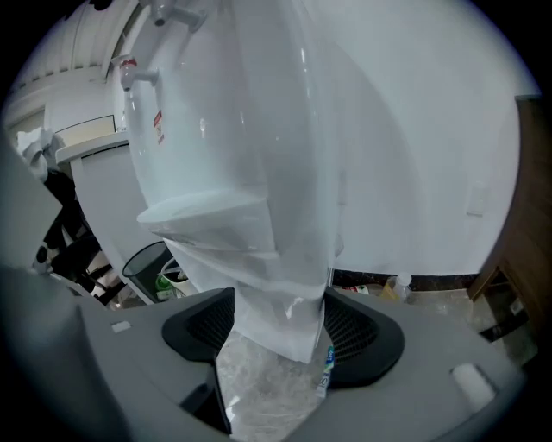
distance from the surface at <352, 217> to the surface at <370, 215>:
50 millimetres
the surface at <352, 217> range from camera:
333 millimetres
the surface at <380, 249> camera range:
336 millimetres
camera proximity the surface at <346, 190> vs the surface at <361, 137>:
the surface at <361, 137>
